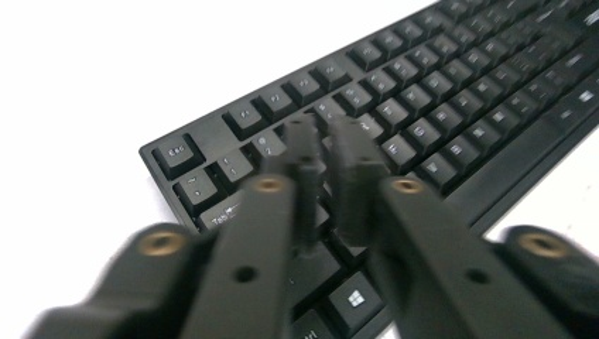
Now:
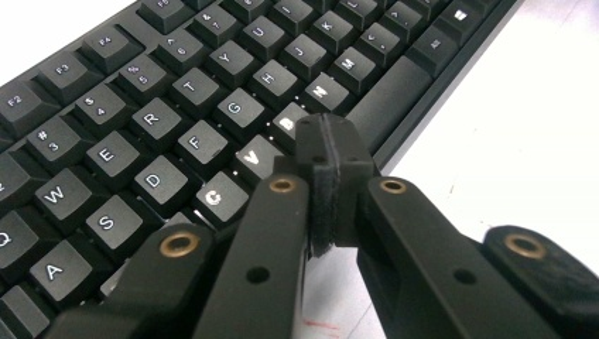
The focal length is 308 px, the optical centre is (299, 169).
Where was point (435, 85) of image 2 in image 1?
[563, 145]
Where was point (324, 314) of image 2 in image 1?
hidden
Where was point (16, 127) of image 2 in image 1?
[274, 115]
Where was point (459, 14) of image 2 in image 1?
[584, 96]
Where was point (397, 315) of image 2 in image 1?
on the gripper
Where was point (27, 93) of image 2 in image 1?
[282, 94]
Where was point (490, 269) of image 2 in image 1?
on the gripper
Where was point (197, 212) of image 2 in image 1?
hidden
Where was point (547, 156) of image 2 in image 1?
out of view
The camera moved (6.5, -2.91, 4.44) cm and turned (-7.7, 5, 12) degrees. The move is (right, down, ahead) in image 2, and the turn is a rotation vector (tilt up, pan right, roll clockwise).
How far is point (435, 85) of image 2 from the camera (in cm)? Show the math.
Same point in image 1: (563, 145)
Lens distortion: small
With the camera's turn undone = (563, 145) rotated by (7.7, -5, -12) degrees = (512, 56)
Disparity in x = 512 − 435 = 77 px
Pixels from centre = 512 − 299 = 213 px
Depth = (focal length × move right − pixels from centre × move ahead) ÷ disparity = (308 × 6.5 − 213 × 4.44) ÷ 77 = (2002 − 945.72) ÷ 77 = 1056.28 ÷ 77 = 13.7 cm
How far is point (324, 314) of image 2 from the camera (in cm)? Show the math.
Same point in image 1: hidden, so can't triangulate
Depth ≈ 10.9 cm
